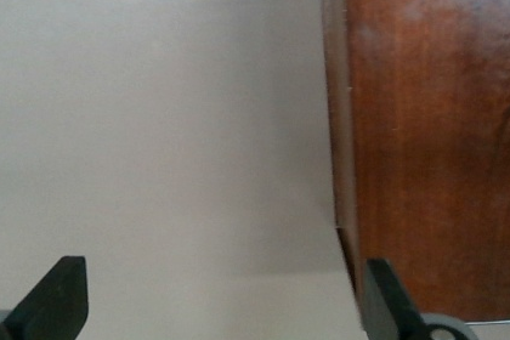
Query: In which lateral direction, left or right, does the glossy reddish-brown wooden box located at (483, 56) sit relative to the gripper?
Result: Right
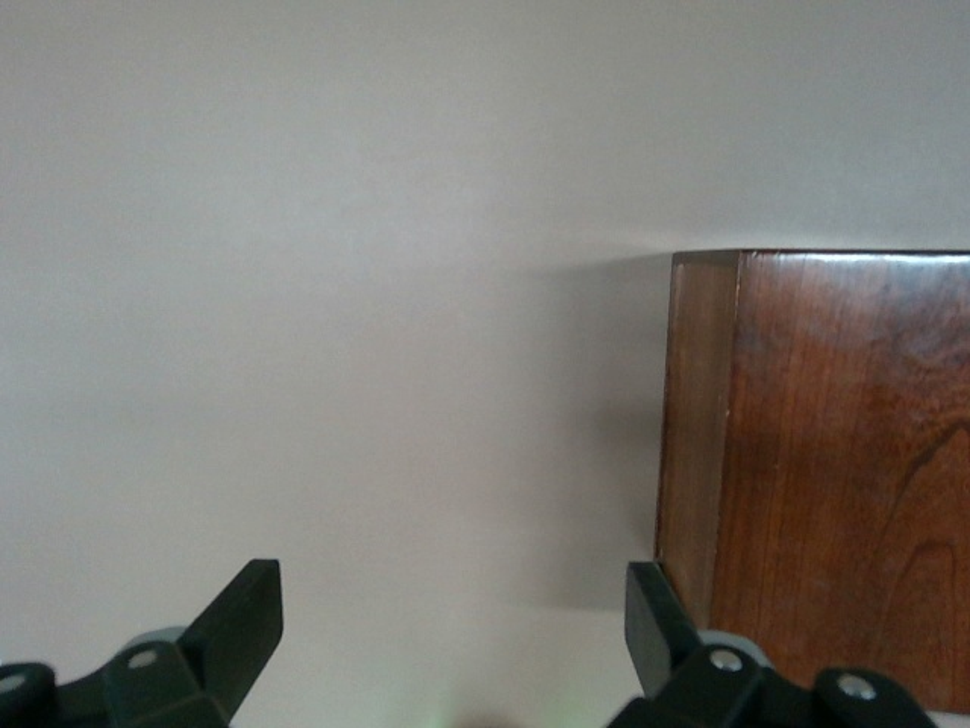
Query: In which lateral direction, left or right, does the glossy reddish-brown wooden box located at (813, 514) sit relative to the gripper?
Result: Right
